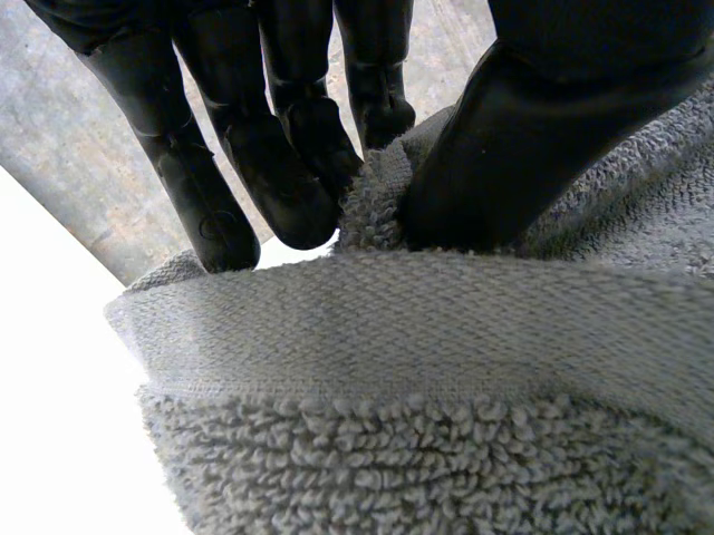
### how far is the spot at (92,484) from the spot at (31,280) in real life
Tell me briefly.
Roughly 31 centimetres in a straight line.

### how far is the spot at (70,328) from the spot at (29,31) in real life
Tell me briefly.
Roughly 35 centimetres in a straight line.

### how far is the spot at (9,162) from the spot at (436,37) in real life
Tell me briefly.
Roughly 56 centimetres in a straight line.

